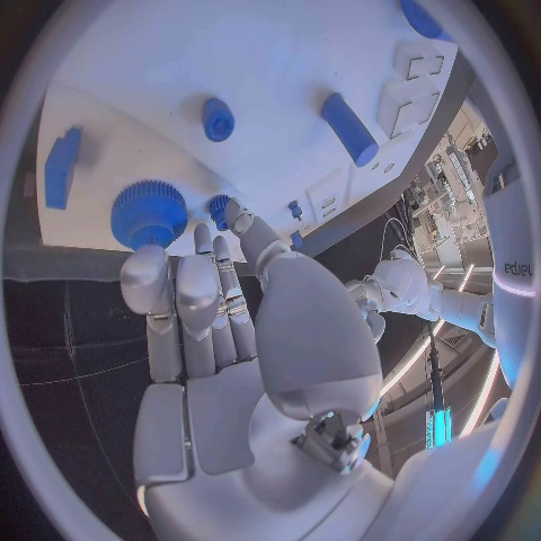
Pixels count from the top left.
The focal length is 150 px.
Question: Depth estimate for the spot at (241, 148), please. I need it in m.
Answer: 0.079 meters

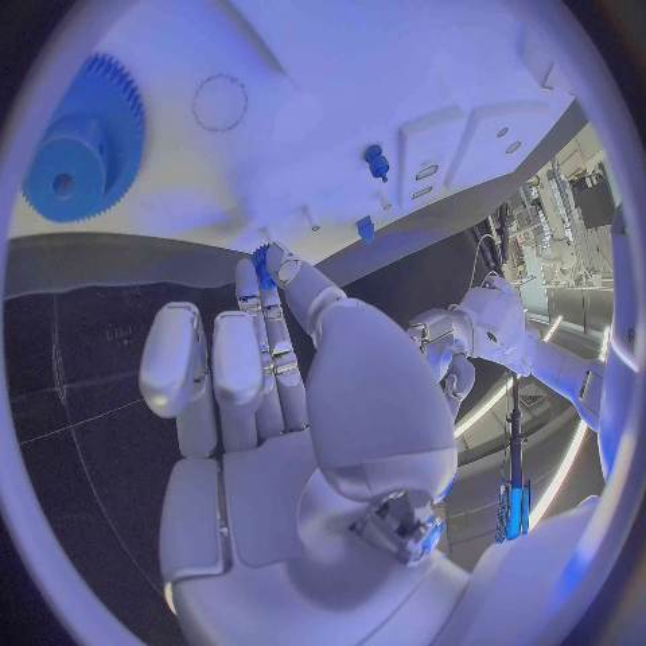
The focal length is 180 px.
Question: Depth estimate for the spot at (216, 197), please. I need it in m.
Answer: 0.094 meters

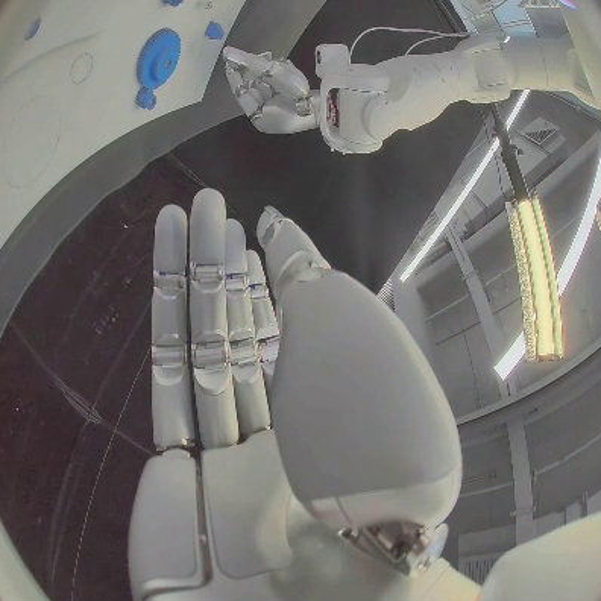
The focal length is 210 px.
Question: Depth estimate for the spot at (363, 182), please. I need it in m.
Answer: 1.068 meters

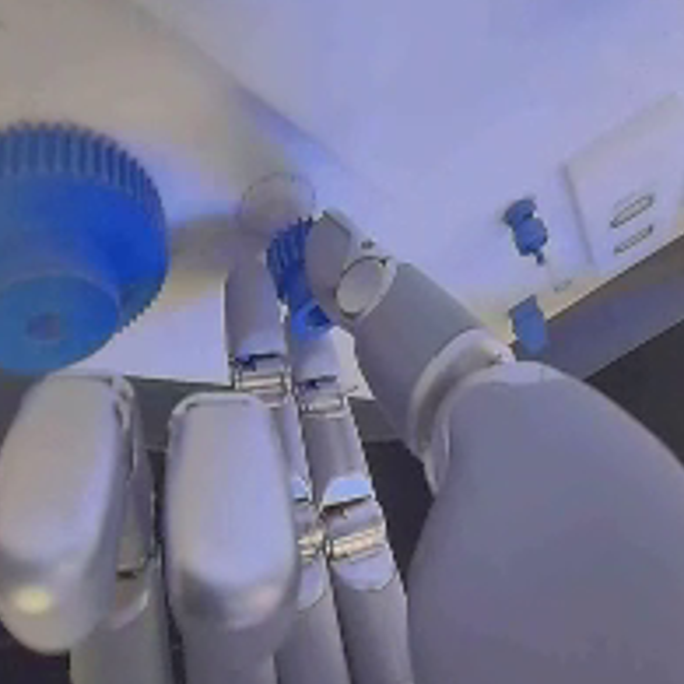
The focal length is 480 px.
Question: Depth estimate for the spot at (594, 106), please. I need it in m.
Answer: 0.140 meters

